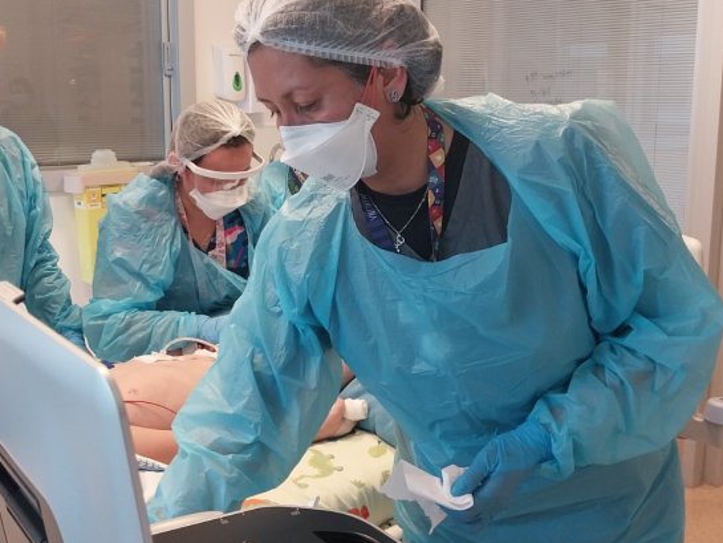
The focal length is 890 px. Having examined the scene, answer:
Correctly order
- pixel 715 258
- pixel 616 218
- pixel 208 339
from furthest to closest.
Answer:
1. pixel 715 258
2. pixel 208 339
3. pixel 616 218

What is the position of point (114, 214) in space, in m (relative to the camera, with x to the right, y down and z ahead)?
(-0.66, -0.15, 2.34)

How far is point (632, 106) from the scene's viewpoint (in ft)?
10.4

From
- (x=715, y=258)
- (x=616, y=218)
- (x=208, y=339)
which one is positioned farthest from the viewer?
(x=715, y=258)

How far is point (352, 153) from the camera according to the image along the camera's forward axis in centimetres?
115

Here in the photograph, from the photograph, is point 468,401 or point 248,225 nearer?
point 468,401

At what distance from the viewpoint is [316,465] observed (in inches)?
70.2

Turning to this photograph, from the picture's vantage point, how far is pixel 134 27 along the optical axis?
3.36 metres

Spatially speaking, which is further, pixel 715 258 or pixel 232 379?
pixel 715 258

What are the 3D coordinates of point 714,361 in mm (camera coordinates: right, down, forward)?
(449, 115, 1162)

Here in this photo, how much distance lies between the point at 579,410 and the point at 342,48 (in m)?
0.54

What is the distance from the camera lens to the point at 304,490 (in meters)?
1.68

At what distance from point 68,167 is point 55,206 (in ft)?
0.53

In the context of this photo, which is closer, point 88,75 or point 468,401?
point 468,401

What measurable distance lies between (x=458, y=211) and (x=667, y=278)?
27 cm

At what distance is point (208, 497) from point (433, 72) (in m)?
0.63

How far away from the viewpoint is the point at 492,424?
3.94 feet

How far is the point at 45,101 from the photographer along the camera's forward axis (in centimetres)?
314

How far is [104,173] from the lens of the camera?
312 cm

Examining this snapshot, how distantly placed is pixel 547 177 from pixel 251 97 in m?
2.62

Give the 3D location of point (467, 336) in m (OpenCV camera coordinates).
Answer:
(0.13, 0.08, 1.14)

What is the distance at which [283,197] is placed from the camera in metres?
2.70

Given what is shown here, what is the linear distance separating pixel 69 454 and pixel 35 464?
8 centimetres
